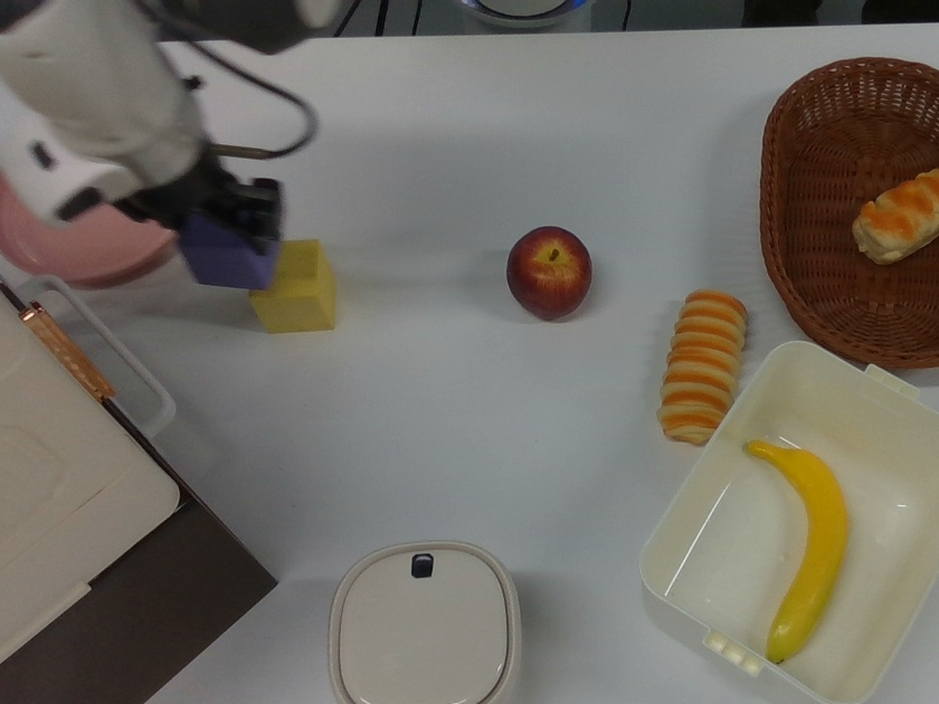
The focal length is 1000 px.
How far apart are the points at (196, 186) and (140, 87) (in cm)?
12.0
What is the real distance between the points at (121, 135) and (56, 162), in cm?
5.8
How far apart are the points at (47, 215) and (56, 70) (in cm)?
13.2
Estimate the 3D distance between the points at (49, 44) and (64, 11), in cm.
1.9
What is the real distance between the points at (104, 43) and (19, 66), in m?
0.04
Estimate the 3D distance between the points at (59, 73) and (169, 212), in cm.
18.4
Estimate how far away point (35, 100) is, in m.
0.55
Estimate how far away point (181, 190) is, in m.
0.69
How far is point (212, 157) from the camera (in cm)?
70.5
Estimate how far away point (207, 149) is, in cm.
69.6
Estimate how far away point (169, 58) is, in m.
0.62
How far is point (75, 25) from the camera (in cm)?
51.8
